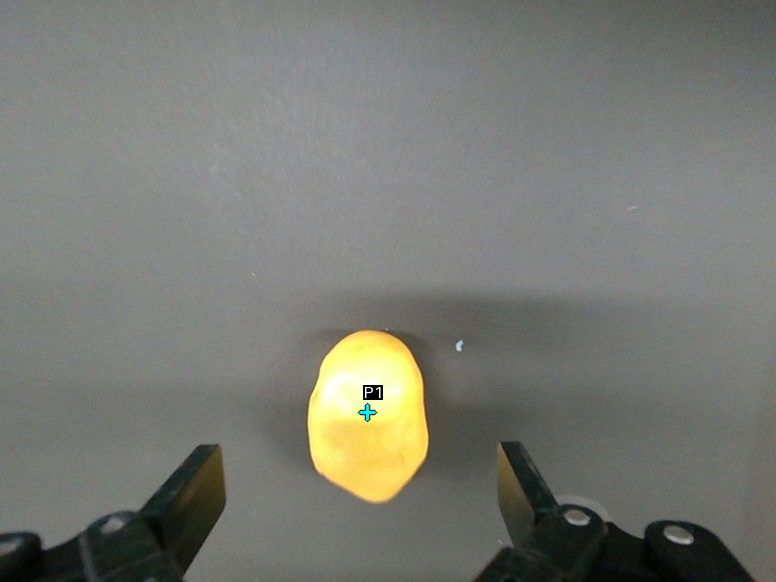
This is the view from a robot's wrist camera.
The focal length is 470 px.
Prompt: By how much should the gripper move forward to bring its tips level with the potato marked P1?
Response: 6.5 cm

